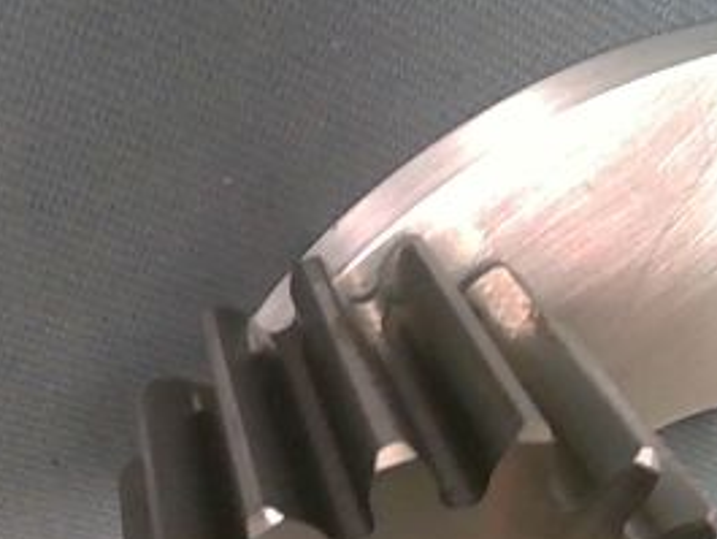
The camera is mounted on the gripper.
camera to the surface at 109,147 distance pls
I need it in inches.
~3.7 in
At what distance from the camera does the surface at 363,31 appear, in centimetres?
~9.6 cm
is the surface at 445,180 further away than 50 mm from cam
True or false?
true
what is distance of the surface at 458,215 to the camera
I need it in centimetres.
~9.9 cm
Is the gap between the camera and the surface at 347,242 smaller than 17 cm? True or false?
true
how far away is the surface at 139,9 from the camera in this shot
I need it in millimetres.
~90 mm
